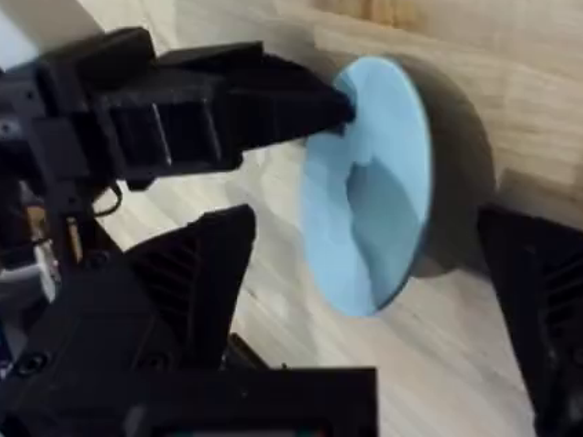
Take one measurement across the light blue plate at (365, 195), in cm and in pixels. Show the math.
True span ≈ 11.1 cm
Edges: (359, 315), (375, 56)
Apparent span = √((375 − 359)² + (315 − 56)²) = 259 px
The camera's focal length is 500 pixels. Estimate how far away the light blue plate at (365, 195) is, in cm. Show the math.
Depth = focal length × true span ÷ apparent span = 500 × 11.1 ÷ 259 = 21.4 cm
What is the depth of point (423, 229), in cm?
18.5
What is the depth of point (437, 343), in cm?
25.2
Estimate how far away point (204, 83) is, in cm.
19.7
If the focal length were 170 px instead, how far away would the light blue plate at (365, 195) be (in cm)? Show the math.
Depth = focal length × true span ÷ apparent span = 170 × 11.1 ÷ 259 = 7.3 cm
